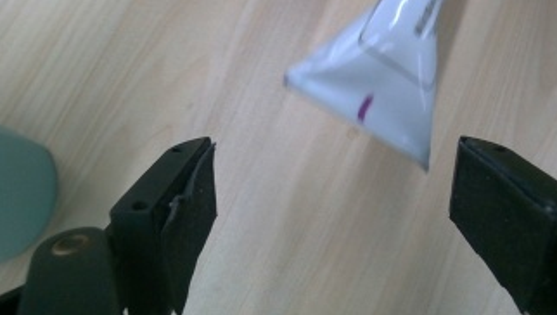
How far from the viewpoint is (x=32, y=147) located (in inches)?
7.41

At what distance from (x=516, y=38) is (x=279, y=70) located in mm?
126

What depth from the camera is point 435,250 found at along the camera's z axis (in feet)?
0.59

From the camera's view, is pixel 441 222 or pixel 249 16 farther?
pixel 249 16

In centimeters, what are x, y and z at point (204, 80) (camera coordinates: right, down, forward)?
(-3.8, -4.1, 19.8)

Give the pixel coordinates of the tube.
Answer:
(381, 104)

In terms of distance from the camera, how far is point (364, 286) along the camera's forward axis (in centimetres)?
18.0

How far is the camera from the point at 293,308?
0.18m

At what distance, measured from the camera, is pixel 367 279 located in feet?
0.59

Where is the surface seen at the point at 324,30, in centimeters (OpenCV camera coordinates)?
(2.5, -6.8, 19.7)

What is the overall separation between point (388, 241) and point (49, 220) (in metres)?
0.17

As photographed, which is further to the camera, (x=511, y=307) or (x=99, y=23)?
(x=99, y=23)

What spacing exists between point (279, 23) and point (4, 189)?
14.7 cm

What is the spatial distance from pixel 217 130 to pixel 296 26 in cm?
7.0

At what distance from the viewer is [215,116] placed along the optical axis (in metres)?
0.20

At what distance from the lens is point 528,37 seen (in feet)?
0.61

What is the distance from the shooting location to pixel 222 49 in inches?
7.85
